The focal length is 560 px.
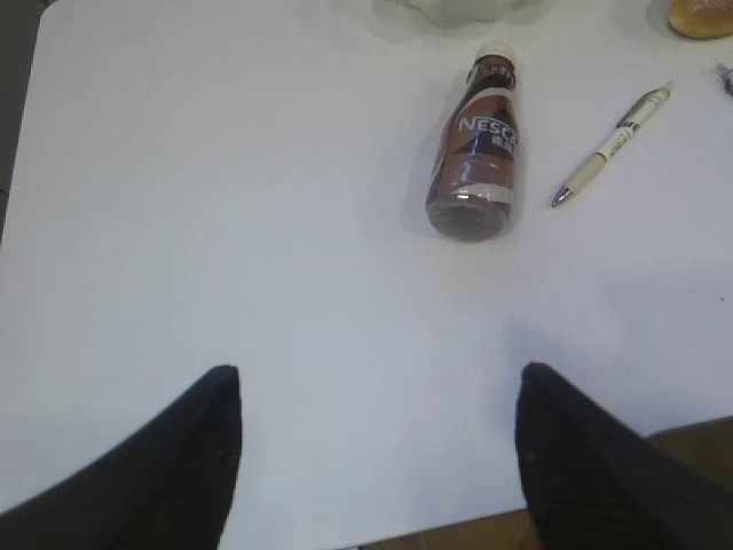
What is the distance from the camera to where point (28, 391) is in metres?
0.416

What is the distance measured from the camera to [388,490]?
34.6cm

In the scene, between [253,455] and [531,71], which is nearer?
[253,455]

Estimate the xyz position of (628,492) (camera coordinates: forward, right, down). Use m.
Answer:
(0.073, 0.034, 0.030)

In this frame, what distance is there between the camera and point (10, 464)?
1.285 ft

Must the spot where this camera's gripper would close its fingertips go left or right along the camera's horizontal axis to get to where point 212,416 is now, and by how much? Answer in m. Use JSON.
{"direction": "left", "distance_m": 0.030}

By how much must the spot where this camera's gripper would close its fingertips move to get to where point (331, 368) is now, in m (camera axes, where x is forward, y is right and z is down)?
(0.266, -0.027, 0.046)

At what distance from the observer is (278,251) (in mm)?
436

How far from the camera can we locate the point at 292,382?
1.268 ft

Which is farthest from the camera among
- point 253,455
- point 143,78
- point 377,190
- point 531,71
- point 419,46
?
point 143,78

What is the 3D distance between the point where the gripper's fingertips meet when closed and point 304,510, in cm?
26.3

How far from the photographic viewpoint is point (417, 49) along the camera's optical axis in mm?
514

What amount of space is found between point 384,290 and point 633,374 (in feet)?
0.558

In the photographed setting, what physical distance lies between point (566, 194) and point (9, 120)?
1.789 ft

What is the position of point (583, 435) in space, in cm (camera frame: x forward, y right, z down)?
(8.8, 3.3, 2.8)

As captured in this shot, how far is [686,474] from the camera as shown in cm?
7.8

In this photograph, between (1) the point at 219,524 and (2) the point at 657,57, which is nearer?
(1) the point at 219,524

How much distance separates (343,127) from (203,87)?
0.151 meters

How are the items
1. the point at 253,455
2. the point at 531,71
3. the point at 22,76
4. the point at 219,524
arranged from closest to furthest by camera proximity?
the point at 219,524
the point at 253,455
the point at 531,71
the point at 22,76

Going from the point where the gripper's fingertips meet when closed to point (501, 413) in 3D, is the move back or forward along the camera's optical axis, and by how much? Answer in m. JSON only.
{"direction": "forward", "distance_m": 0.235}

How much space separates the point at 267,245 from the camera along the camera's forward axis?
1.444 ft

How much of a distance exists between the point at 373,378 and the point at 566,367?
4.90 inches

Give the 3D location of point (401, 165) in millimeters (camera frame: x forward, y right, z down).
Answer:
(456, 27, -73)

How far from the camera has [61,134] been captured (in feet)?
1.748

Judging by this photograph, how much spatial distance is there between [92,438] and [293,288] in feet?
0.561

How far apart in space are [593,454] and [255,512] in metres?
0.316

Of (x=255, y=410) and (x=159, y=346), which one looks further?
(x=159, y=346)
